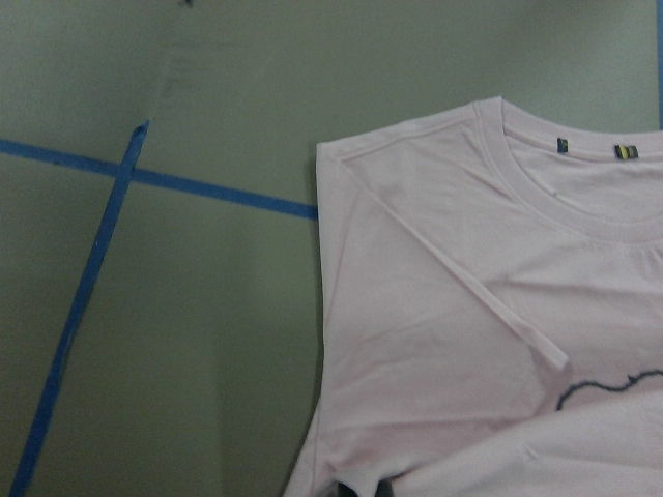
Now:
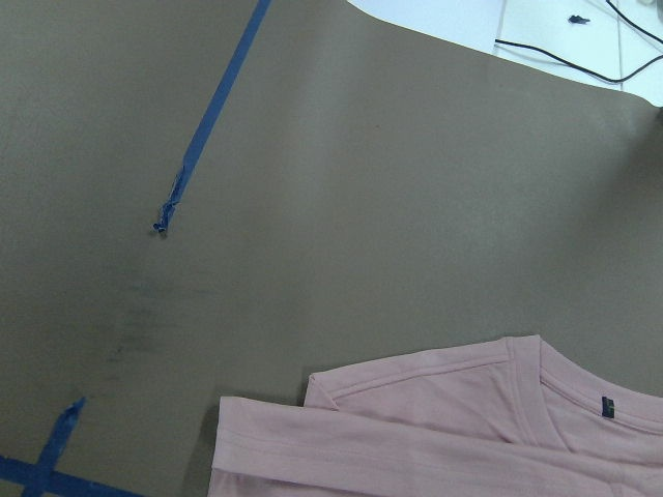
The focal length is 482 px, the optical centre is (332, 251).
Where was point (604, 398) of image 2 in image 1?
[559, 139]
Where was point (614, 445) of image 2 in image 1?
[569, 172]
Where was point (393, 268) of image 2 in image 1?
[374, 64]
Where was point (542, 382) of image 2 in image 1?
[506, 134]
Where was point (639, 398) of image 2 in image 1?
[590, 136]
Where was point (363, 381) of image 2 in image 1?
[358, 148]
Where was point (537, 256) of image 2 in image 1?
[497, 40]
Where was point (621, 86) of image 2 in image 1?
out of view
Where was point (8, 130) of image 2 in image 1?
out of view
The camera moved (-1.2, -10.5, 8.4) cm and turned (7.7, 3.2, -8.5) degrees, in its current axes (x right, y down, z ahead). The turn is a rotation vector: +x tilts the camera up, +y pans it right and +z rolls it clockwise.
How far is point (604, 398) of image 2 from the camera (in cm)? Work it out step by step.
Match in image 1: (559, 139)
Lens distortion: small
Corrected for the turn = (559, 139) rotated by (-7.7, -3.2, 8.5) degrees = (532, 238)
Shift in y = 238 - 398 = -160 px
Pixels from centre = 238 - 251 = -13 px
Depth = (focal length * move down - pixels from centre * move ahead) / shift = (482 * (-10.5) - (-13) * 8.4) / (-160) = (-5061 - (-109.2)) / (-160) = -4951.8 / (-160) = 30.9 cm
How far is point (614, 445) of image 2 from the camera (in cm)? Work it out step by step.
Match in image 1: (569, 172)
Lens distortion: small
Corrected for the turn = (569, 172) rotated by (-7.7, -3.2, 8.5) degrees = (539, 271)
Shift in y = 271 - 445 = -174 px
Pixels from centre = 271 - 251 = 20 px
Depth = (focal length * move down - pixels from centre * move ahead) / shift = (482 * (-10.5) - 20 * 8.4) / (-174) = (-5061 - 168) / (-174) = -5229 / (-174) = 30.1 cm
